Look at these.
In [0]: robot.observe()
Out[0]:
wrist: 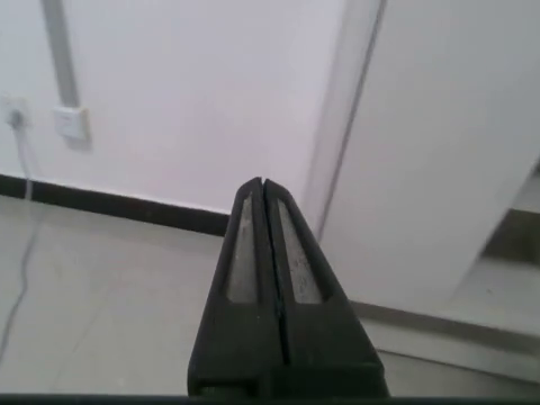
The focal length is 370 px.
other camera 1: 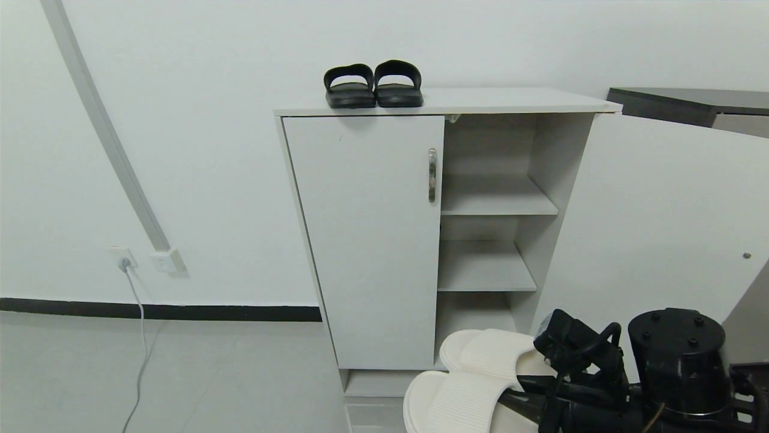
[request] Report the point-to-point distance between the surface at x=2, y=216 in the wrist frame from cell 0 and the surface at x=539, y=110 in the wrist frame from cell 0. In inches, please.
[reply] 40.1 inches.
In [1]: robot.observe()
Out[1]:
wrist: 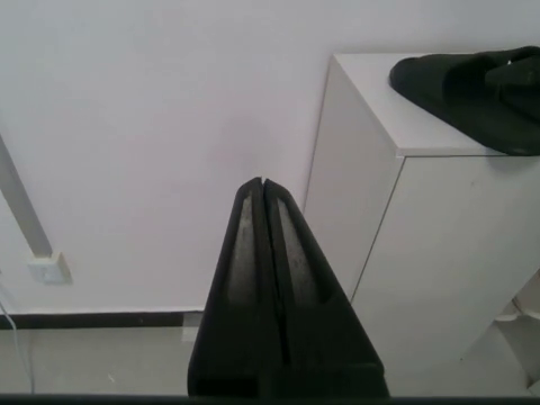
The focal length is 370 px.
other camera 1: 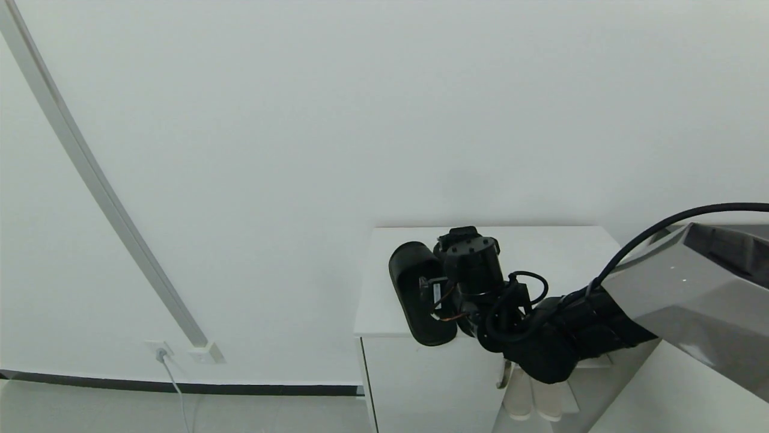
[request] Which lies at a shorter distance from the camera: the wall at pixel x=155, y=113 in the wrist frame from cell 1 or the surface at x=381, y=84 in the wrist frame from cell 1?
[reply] The surface at x=381, y=84 in the wrist frame from cell 1.
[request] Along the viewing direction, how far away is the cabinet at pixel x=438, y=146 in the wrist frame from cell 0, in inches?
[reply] 18.4 inches.
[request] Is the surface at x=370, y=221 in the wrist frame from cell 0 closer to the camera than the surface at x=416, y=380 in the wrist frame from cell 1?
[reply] Yes.
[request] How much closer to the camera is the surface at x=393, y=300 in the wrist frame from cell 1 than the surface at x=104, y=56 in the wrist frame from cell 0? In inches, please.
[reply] 7.1 inches.
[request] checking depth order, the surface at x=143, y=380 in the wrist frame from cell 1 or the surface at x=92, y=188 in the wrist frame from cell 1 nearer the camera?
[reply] The surface at x=92, y=188 in the wrist frame from cell 1.
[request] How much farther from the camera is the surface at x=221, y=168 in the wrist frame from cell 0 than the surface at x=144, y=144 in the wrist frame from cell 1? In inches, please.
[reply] 8.0 inches.
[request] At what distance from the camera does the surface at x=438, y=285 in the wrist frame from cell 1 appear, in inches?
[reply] 18.8 inches.
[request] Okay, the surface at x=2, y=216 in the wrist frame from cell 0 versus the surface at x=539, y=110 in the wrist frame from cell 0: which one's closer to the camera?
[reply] The surface at x=539, y=110 in the wrist frame from cell 0.
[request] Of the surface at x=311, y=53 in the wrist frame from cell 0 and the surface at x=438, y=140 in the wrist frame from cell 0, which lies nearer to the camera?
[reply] The surface at x=438, y=140 in the wrist frame from cell 0.
